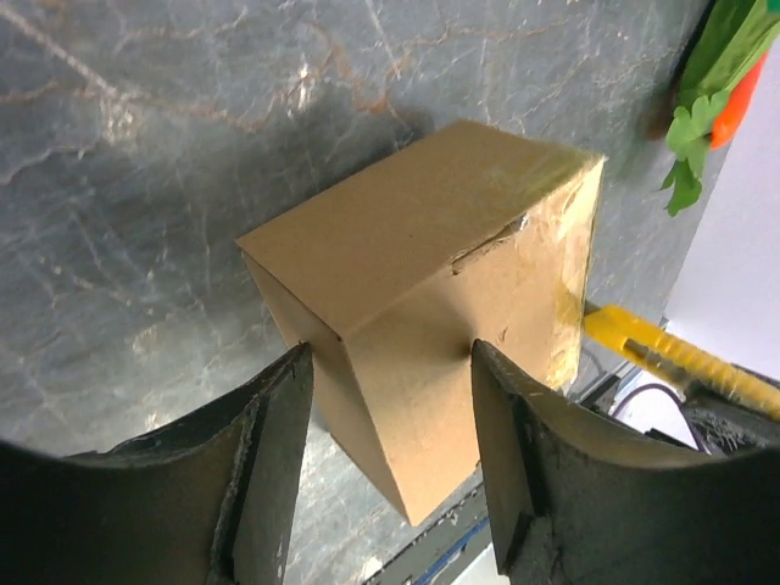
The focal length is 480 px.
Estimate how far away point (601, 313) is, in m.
0.188
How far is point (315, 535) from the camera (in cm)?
24.8
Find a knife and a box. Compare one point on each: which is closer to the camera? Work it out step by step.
Knife: pixel (670, 354), depth ≈ 17.4 cm
Box: pixel (427, 280), depth ≈ 12.0 cm
Compare the depths: 12.0 < 17.4
Closer: box
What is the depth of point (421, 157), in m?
0.168
